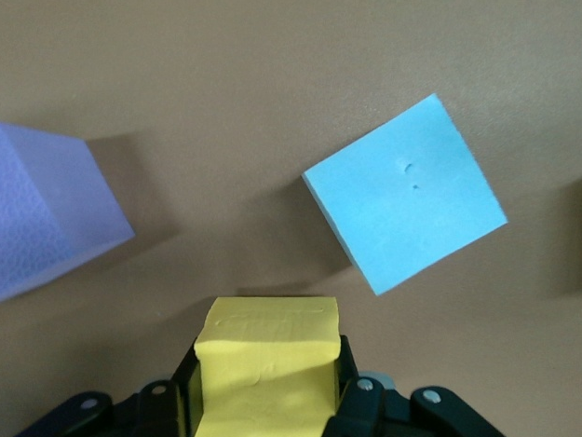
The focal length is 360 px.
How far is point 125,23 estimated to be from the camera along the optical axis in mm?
193

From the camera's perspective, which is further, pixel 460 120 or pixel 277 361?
pixel 460 120

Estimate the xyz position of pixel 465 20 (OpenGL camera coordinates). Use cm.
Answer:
(9.3, 10.6, -19.1)

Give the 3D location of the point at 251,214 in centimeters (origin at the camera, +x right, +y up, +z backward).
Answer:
(-2.2, 0.2, -20.1)

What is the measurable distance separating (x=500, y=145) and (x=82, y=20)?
0.777 ft

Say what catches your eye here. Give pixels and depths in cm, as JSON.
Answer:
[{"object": "blue cube", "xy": [404, 194], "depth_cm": 14.1}]

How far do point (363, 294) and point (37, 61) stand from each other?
0.722 ft

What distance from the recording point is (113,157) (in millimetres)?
199

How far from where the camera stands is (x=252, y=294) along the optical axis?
8.07 inches

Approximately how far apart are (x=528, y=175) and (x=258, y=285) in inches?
6.42

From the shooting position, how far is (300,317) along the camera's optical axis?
0.507ft

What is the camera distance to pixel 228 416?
0.132 m

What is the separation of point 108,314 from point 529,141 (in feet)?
0.843

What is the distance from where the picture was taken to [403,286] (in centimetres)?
20.4

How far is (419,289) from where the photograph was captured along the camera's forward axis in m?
0.204

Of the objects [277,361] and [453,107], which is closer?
[277,361]

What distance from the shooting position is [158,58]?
0.639ft
